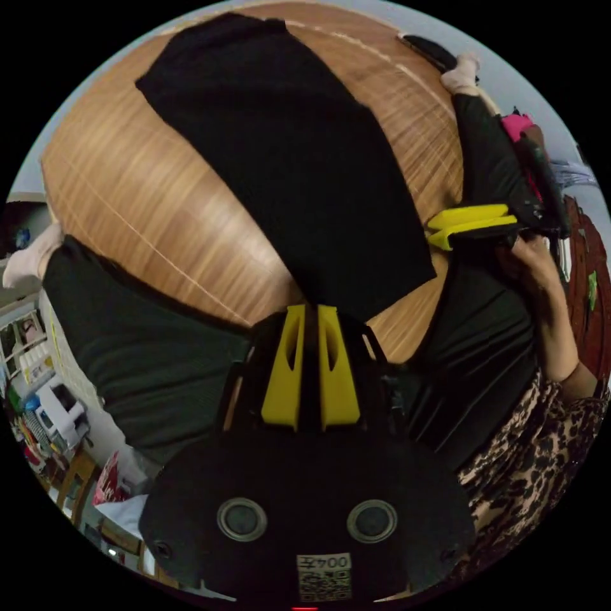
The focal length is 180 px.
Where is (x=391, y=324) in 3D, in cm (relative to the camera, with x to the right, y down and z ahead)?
(16.2, 2.4, 32.1)

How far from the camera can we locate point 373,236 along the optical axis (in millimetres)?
261

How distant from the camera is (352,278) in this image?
275 mm

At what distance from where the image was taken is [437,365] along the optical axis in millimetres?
289

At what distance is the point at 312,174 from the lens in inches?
8.70

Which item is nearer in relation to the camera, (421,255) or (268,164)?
(268,164)

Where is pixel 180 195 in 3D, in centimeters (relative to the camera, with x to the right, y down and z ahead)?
(-19.6, -18.0, 20.1)

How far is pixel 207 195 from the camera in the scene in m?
0.211

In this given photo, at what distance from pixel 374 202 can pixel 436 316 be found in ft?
0.888

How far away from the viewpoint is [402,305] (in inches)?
12.36

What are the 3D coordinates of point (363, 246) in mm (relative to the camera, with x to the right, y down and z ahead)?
(89, -102, 264)

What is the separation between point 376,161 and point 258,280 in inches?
10.97

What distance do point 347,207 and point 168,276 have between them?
29.8 centimetres

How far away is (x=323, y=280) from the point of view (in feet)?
0.884

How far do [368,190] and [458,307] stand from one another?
0.282 meters

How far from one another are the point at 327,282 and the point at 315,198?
12.9cm

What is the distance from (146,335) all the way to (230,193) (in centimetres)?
23.7

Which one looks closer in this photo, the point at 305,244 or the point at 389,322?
the point at 305,244

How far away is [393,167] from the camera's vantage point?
0.231m

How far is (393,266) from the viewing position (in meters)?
0.281
